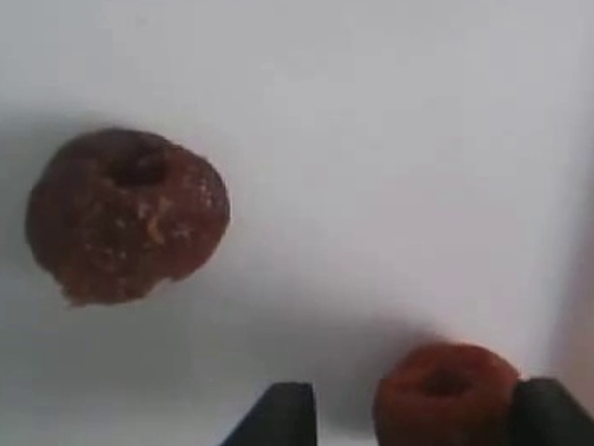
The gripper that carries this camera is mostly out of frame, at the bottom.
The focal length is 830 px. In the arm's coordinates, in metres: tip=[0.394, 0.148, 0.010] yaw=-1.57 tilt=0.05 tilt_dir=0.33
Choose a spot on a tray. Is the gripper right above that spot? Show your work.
Tray: pixel (466, 68)
Where the gripper would land: (417, 415)
Offset right in the picture: about 0.007 m
Offset up in the picture: about 0.050 m
Picture right, in the arm's axes = (cos(yaw), sin(yaw)) = (cos(-1.57), sin(-1.57)) = (0.001, -1.000)
Picture up, in the arm's axes = (-sin(yaw), cos(yaw)) = (1.000, 0.001)
Move = offset right * picture right + offset up * picture up = 0.007 * (0.001, -1.000) + 0.050 * (1.000, 0.001) = (0.050, -0.007) m
Goal = tip + move = (0.394, 0.148) + (0.050, -0.007) = (0.444, 0.141) m
Distance to move = sqrt(0.050^2 + (-0.007)^2) = 0.050 m
Lined up (within 0.02 m)? 0.050 >= 0.02, so no
